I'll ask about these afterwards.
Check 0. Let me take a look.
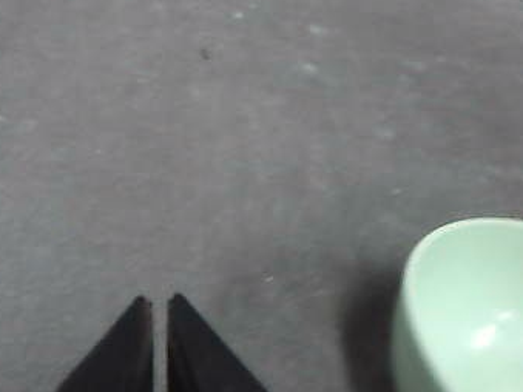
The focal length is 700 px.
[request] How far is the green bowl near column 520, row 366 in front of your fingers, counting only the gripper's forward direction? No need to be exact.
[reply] 137 mm more.
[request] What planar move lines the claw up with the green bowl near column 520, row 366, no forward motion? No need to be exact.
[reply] About 148 mm right and 115 mm down.
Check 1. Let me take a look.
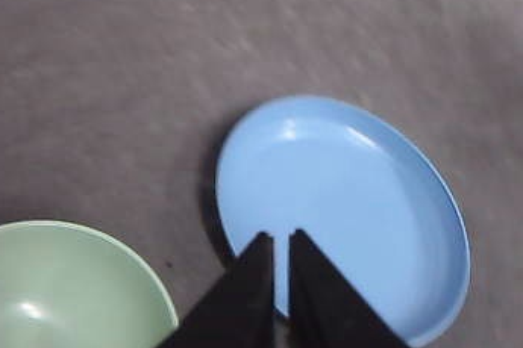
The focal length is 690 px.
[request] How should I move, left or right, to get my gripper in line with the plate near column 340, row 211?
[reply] From what I can see, right.
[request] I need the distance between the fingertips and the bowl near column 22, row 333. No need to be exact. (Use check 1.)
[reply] About 306 mm straight-line.
